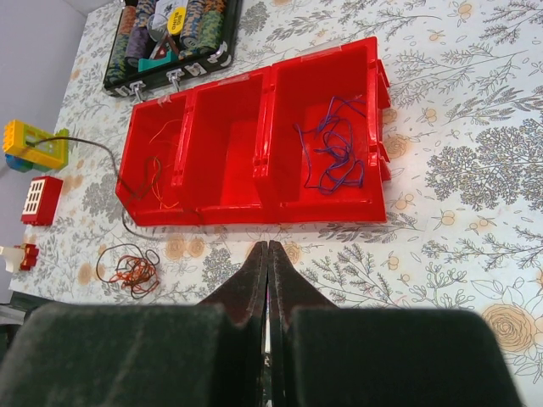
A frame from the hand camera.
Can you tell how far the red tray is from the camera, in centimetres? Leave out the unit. 48.7
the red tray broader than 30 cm nope
